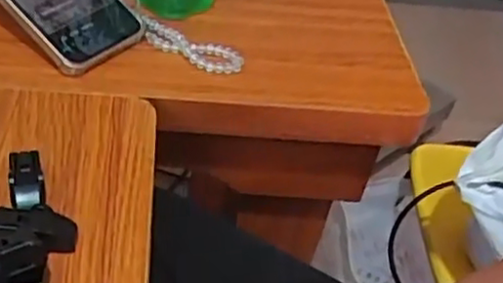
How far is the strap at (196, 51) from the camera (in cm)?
52.2
